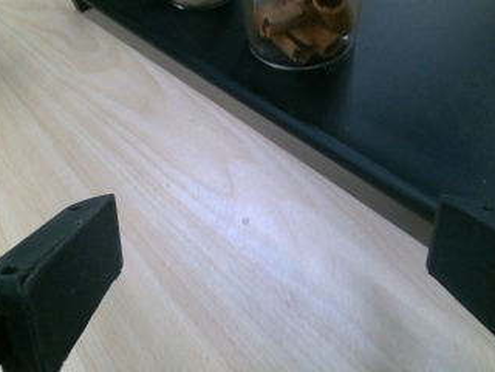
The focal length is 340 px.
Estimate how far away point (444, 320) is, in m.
0.12
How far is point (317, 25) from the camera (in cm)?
17.4
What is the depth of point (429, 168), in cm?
14.3
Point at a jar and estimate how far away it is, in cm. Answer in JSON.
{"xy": [300, 30], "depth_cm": 17.5}
